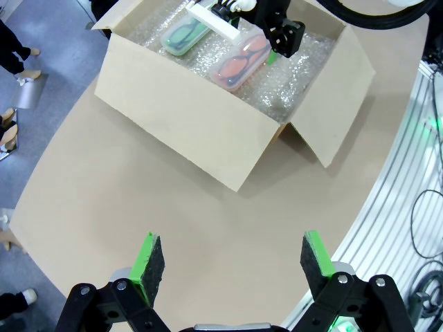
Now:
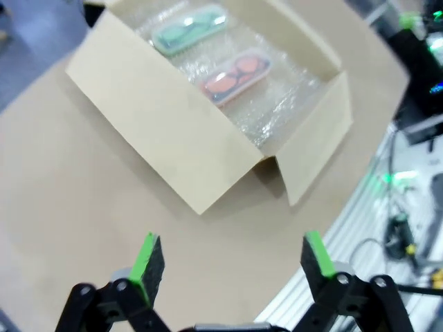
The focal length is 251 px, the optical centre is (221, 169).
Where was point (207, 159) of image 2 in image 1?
[230, 139]
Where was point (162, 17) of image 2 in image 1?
[167, 22]
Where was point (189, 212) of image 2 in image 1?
[229, 192]
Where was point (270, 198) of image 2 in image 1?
[306, 164]
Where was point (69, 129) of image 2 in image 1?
[110, 142]
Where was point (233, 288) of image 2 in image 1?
[282, 257]
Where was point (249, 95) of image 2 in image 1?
[264, 70]
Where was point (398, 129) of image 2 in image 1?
[435, 71]
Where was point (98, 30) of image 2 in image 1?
[111, 52]
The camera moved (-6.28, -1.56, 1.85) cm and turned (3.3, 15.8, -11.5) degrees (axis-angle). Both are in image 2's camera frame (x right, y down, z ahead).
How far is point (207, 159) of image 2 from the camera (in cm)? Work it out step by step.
Same point in image 1: (230, 139)
Lens distortion: small
Without the rotation = (230, 139) rotated by (-3.3, -15.8, 11.5) degrees = (165, 148)
Disparity in x = 165 − 207 = -42 px
Pixels from centre = 165 − 221 = -56 px
Depth = (focal length × move right − pixels from centre × move ahead) / disparity = (251 × (-6.28) − (-56) × 1.85) / (-42) = (-1576.28 − (-103.6)) / (-42) = -1472.68 / (-42) = 35.1 cm
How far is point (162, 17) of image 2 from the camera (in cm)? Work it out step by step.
Same point in image 1: (167, 22)
Lens distortion: too large to triangulate
Estimated depth ≈ 42.2 cm
